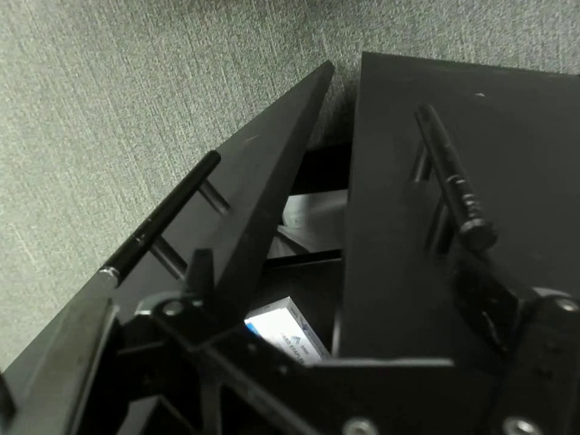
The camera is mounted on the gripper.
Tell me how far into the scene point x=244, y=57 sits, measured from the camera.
86.3 cm.
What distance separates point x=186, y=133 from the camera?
95.9 cm.
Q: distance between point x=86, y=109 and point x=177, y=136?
22.1 cm.
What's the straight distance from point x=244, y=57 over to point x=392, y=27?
27.6 cm.
